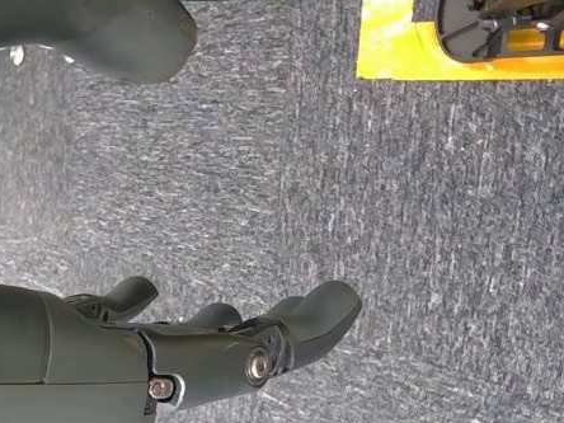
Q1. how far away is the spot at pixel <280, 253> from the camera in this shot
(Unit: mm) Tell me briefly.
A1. That's 677 mm.

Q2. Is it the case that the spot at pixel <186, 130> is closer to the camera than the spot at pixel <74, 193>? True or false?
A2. true

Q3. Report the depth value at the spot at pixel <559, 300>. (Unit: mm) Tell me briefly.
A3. About 511 mm.

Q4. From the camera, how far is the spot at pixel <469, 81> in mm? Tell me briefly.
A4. Maybe 541 mm.

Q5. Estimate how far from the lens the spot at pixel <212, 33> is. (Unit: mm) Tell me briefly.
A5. The depth is 712 mm.

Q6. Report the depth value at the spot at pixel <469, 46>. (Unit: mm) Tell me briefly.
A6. Roughly 520 mm.

